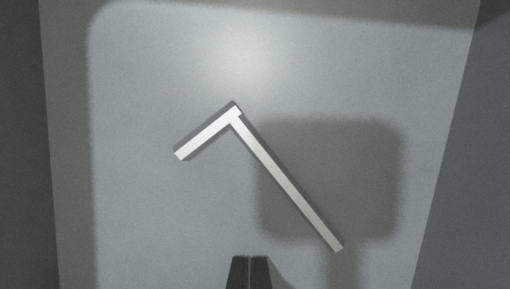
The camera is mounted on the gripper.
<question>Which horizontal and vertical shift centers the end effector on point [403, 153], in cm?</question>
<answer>right 5.3, up 4.8</answer>
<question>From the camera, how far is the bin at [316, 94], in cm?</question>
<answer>11.5</answer>
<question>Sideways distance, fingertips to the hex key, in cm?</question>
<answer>right 0.6</answer>
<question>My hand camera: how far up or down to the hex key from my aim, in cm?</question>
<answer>up 4.8</answer>
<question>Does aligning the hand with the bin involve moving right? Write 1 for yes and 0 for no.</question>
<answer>1</answer>
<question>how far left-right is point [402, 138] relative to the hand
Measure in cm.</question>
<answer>right 5.2</answer>
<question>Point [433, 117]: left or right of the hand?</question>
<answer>right</answer>
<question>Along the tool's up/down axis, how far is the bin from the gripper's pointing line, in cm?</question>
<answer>up 6.9</answer>
